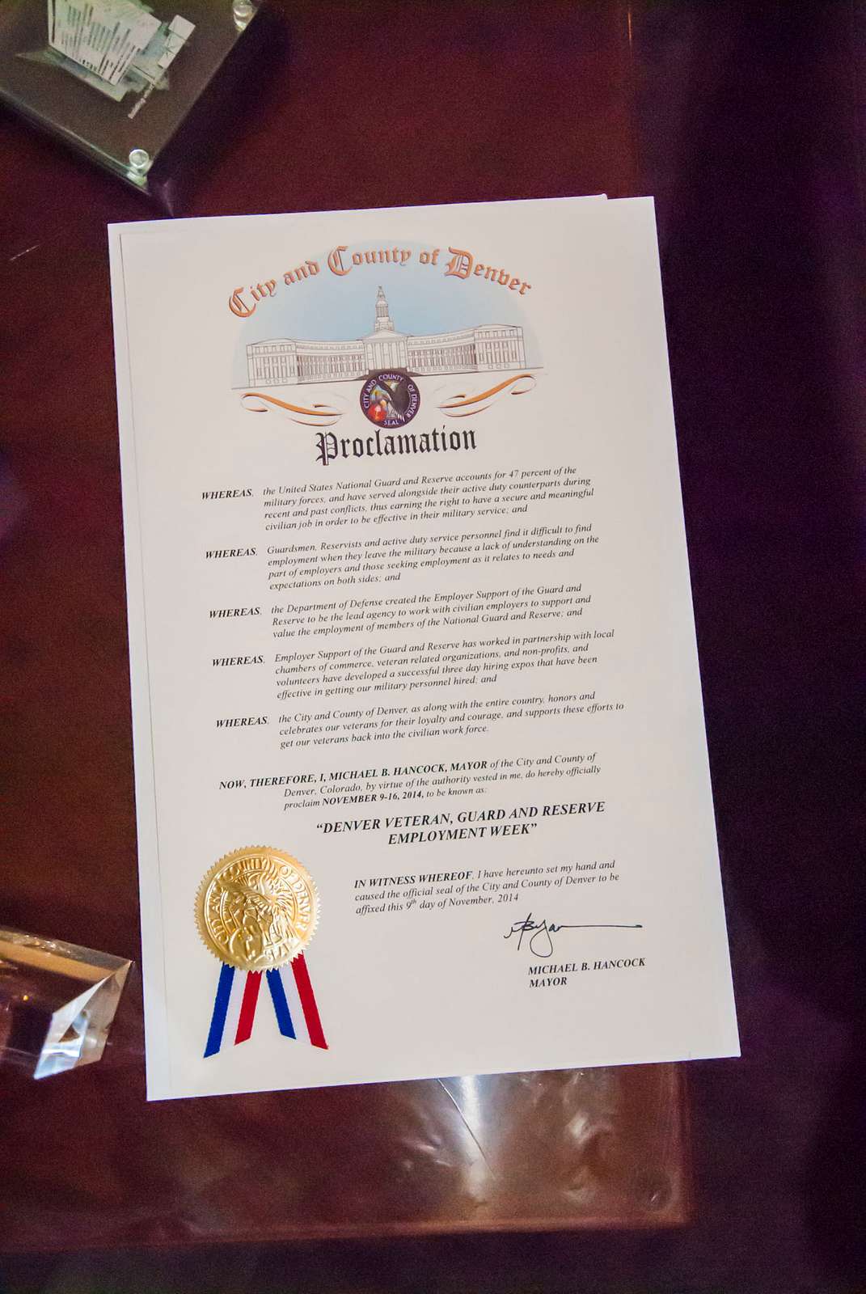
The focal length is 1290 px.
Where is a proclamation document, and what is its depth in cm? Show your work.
Location: (415, 651)
Opposite edges: (376, 211), (447, 1071)
Size in pixels = sqrt((447 - 376)**2 + (1071 - 211)**2) = 863 px
Real size ~ 42.8 cm
Distance = focal length * real size / size in pixels = 1290 * 42.8 / 863 = 64.0 cm
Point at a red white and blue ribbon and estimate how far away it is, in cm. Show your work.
Location: (281, 1000)
Opposite edges: (213, 1011), (314, 1000)
Size in pixels = sqrt((314 - 213)**2 + (1011 - 1000)**2) = 102 px
Real size ~ 4.9 cm
Distance = focal length * real size / size in pixels = 1290 * 4.9 / 102 = 62.0 cm
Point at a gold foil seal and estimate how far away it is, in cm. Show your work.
Location: (256, 909)
Opposite edges: (221, 961), (292, 857)
Size in pixels = sqrt((292 - 221)**2 + (961 - 857)**2) = 126 px
Real size ~ 6.1 cm
Distance = focal length * real size / size in pixels = 1290 * 6.1 / 126 = 62.5 cm
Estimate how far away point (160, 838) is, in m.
0.627
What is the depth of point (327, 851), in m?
0.630
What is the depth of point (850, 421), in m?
0.658
